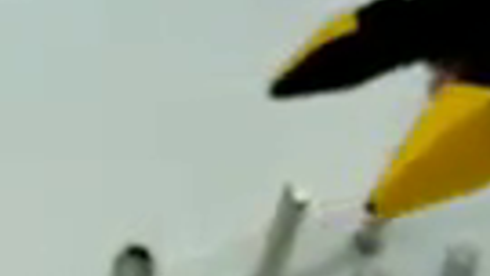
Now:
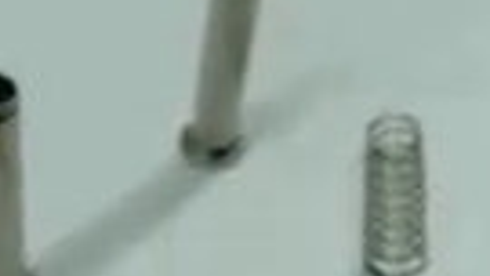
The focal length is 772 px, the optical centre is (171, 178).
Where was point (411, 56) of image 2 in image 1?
[483, 219]
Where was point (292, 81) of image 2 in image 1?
[413, 221]
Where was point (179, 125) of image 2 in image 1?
[350, 231]
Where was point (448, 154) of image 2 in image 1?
out of view
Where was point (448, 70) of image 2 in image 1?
out of view
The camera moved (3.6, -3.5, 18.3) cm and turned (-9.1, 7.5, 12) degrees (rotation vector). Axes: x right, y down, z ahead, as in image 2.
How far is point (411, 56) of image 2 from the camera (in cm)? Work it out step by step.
Match in image 1: (483, 219)
Lens distortion: too large to triangulate
Depth ≈ 25.6 cm
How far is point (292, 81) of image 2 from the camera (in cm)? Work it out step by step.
Match in image 1: (413, 221)
Lens distortion: too large to triangulate
Depth ≈ 23.6 cm
